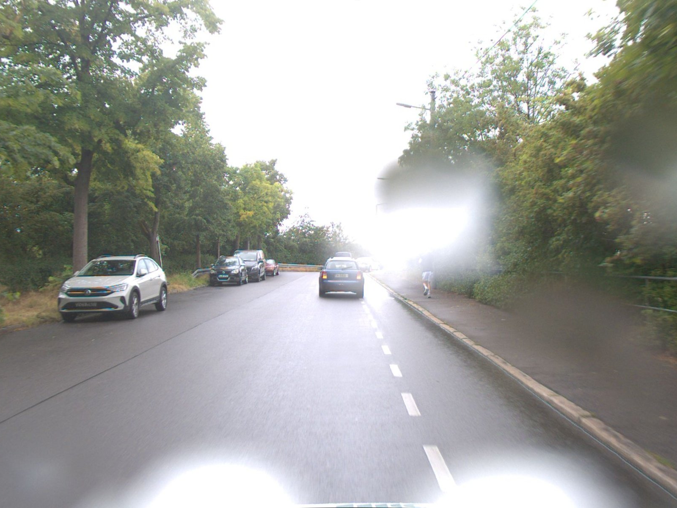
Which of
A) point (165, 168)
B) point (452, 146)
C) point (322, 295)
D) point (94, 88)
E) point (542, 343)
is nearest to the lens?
point (542, 343)

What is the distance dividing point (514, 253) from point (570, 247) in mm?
6073

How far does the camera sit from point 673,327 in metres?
9.69

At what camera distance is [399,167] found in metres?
34.8

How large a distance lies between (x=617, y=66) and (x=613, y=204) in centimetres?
226

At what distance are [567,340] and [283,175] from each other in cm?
5596

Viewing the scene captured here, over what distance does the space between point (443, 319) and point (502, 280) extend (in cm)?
371

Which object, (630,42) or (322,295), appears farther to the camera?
(322,295)

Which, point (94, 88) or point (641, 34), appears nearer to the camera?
point (641, 34)

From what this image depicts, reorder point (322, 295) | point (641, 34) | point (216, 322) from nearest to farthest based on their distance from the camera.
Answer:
point (641, 34), point (216, 322), point (322, 295)

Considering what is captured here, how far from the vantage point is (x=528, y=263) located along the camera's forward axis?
17189mm

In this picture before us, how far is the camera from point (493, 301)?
63.2ft

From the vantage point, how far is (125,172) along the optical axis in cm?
2160

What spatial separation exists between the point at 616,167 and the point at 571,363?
13.1 feet

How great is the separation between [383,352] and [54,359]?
4920 mm

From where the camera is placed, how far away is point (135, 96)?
72.9 feet

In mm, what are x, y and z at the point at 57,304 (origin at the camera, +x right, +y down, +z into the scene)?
(-7320, 1252, 17981)

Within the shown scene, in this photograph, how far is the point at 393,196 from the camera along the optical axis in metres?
42.9

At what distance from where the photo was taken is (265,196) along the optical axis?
50486 millimetres

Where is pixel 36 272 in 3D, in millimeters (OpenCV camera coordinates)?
(-11221, 672, 25673)

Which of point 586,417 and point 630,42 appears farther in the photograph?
point 586,417

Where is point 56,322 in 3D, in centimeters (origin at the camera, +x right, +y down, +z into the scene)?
(-672, 156, 1649)

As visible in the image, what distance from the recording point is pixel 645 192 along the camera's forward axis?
657cm
